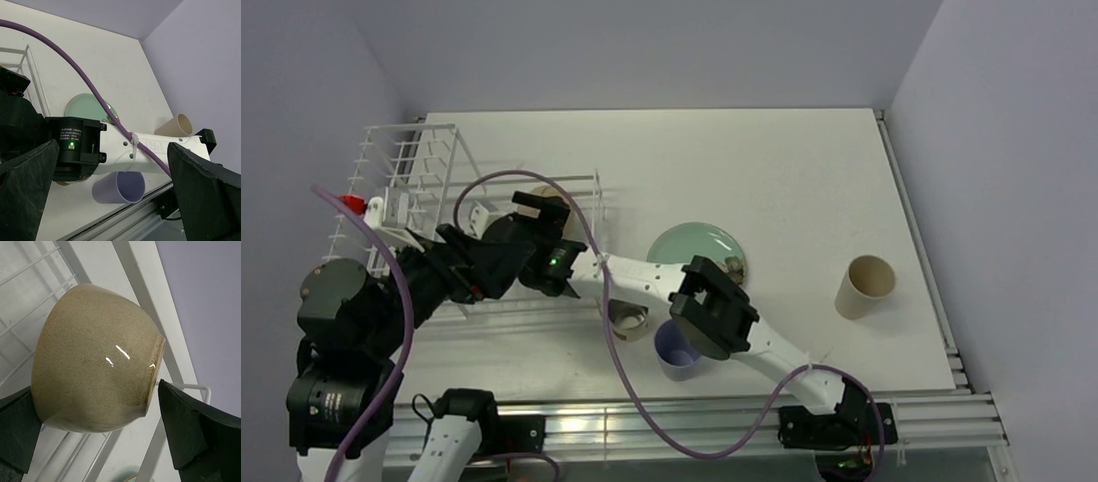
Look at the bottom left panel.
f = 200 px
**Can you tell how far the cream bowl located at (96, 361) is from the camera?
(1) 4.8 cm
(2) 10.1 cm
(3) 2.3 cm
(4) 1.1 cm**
(2) 10.1 cm

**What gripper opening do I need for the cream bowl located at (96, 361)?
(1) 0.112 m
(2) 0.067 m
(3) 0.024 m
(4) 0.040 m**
(2) 0.067 m

